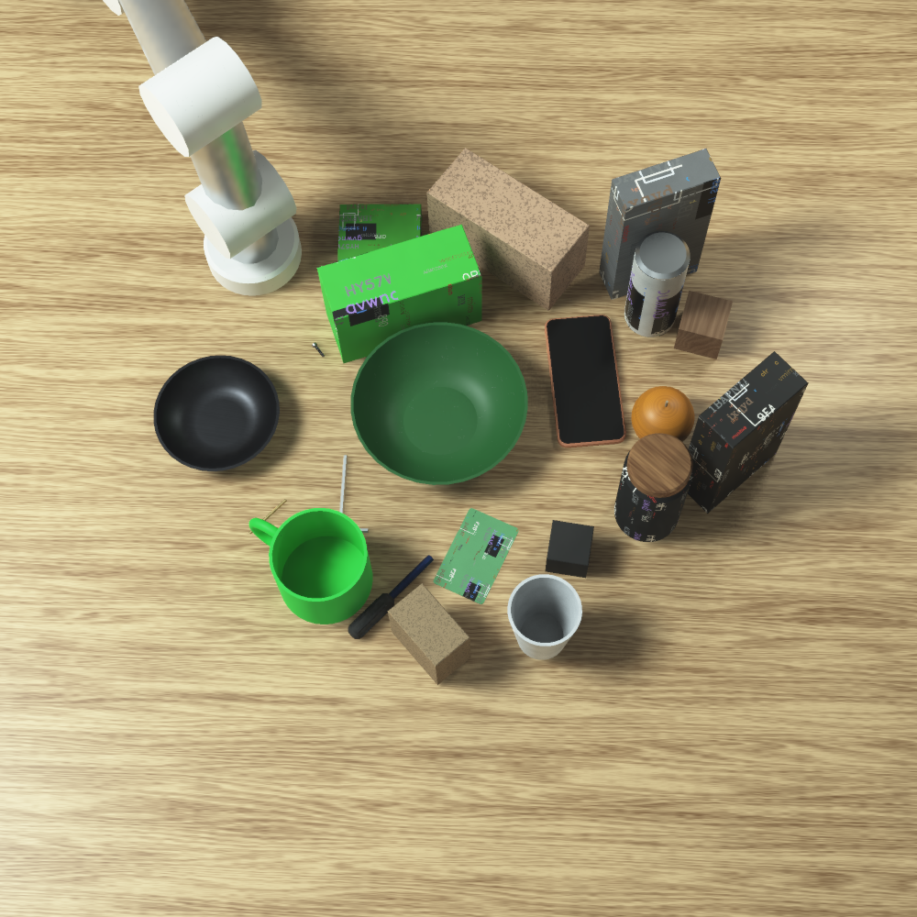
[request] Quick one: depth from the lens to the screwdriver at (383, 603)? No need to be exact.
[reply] Maybe 1.5 meters.
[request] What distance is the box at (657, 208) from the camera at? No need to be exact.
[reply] Somewhere near 1.5 meters.
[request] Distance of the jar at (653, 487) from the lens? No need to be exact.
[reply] It's 1.4 meters away.
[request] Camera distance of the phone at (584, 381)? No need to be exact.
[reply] Roughly 1.6 meters from the viewpoint.
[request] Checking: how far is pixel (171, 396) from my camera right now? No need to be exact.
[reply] 1.6 meters from the camera.
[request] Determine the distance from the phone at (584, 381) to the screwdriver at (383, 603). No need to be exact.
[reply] They're about 0.3 meters apart.
